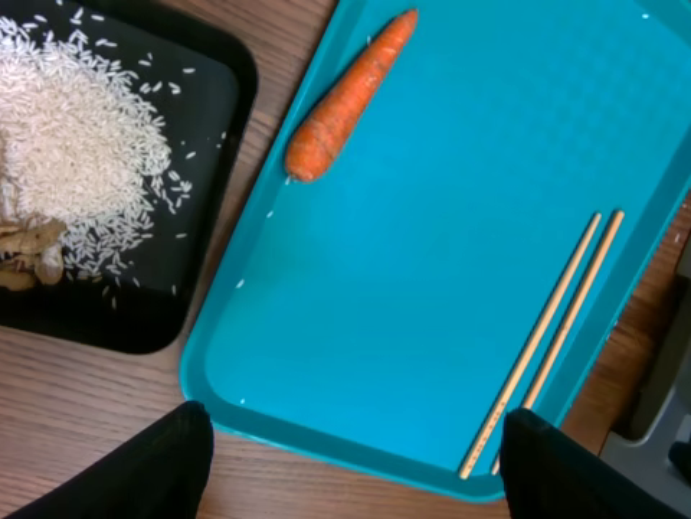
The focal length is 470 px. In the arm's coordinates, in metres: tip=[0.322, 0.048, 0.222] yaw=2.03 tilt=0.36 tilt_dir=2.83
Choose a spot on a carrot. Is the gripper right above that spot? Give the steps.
Carrot: at (320, 137)
Going straight down, the gripper lands at: (270, 242)
Gap right in the image ≈ 0.029 m
Gap up in the image ≈ 0.067 m
Image right, in the arm's axes = (cos(yaw), sin(yaw)) = (cos(2.03), sin(2.03)) = (-0.443, 0.896)
Image up, in the arm's axes = (-sin(yaw), cos(yaw)) = (-0.896, -0.443)
Move = gap right * image right + gap up * image up = 0.029 * (-0.443, 0.896) + 0.067 * (-0.896, -0.443) = (-0.073, -0.004) m
Goal = tip + move = (0.322, 0.048) + (-0.073, -0.004) = (0.249, 0.044) m
Length of the move = sqrt((-0.073)^2 + (-0.004)^2) = 0.073 m
Lined up (within 0.02 m)? 0.073 >= 0.02, so no
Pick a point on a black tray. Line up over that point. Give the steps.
Black tray: at (64, 310)
Going straight down, the gripper lands at: (270, 242)
Gap right in the image ≈ -0.126 m
Gap up in the image ≈ -0.038 m
Image right, in the arm's axes = (cos(yaw), sin(yaw)) = (cos(2.03), sin(2.03)) = (-0.443, 0.896)
Image up, in the arm's axes = (-sin(yaw), cos(yaw)) = (-0.896, -0.443)
Move = gap right * image right + gap up * image up = -0.126 * (-0.443, 0.896) + (-0.038) * (-0.896, -0.443) = (0.090, -0.096) m
Goal = tip + move = (0.322, 0.048) + (0.090, -0.096) = (0.412, -0.048) m
Length of the move = sqrt(0.090^2 + (-0.096)^2) = 0.132 m
Lined up before the move (within 0.02 m)? 0.132 >= 0.02, so no
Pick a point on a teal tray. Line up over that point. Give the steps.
Teal tray: at (547, 114)
Going straight down, the gripper lands at: (270, 242)
Gap right in the image ≈ 0.200 m
Gap up in the image ≈ 0.089 m
Image right, in the arm's axes = (cos(yaw), sin(yaw)) = (cos(2.03), sin(2.03)) = (-0.443, 0.896)
Image up, in the arm's axes = (-sin(yaw), cos(yaw)) = (-0.896, -0.443)
Move = gap right * image right + gap up * image up = 0.200 * (-0.443, 0.896) + 0.089 * (-0.896, -0.443) = (-0.168, 0.140) m
Goal = tip + move = (0.322, 0.048) + (-0.168, 0.140) = (0.154, 0.188) m
Length of the move = sqrt((-0.168)^2 + 0.140^2) = 0.219 m
Lined up before the move (within 0.02 m)? 0.219 >= 0.02, so no
